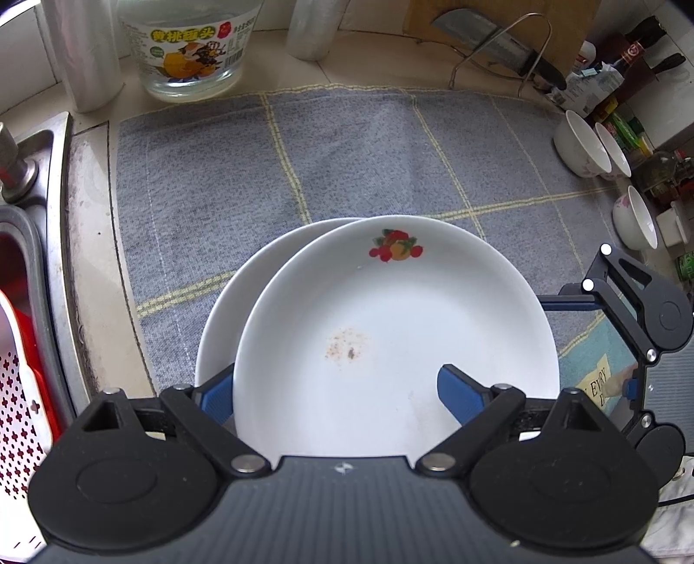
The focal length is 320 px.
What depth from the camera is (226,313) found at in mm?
140

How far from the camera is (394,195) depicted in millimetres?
232

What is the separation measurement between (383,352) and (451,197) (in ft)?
0.529

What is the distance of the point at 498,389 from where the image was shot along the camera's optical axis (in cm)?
10.2

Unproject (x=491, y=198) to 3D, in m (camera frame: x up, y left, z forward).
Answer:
(0.089, -0.141, 0.278)

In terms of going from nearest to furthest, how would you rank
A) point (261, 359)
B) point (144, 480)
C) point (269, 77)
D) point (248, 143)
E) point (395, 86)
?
point (144, 480) < point (261, 359) < point (248, 143) < point (269, 77) < point (395, 86)

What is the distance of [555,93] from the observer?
418 mm

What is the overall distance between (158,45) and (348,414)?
0.263 meters

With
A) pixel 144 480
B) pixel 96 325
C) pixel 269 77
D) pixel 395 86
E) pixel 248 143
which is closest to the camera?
pixel 144 480

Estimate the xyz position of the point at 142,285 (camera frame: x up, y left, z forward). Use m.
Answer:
(0.003, 0.121, 0.168)

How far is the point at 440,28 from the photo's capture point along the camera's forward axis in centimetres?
23.9

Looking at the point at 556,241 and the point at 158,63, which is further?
the point at 556,241

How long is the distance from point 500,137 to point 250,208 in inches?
11.73

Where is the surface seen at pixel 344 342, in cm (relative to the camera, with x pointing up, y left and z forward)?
(-2.6, -0.1, 16.5)

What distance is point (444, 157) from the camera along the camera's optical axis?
272 millimetres

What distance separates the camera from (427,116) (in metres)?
0.283

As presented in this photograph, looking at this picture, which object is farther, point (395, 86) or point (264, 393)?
point (395, 86)

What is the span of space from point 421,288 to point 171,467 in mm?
152

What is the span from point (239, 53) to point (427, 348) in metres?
0.260

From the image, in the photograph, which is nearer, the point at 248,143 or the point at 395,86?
the point at 248,143

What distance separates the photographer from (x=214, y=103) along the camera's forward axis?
0.702 ft

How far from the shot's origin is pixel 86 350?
14.8 cm

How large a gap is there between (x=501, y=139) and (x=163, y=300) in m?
0.373
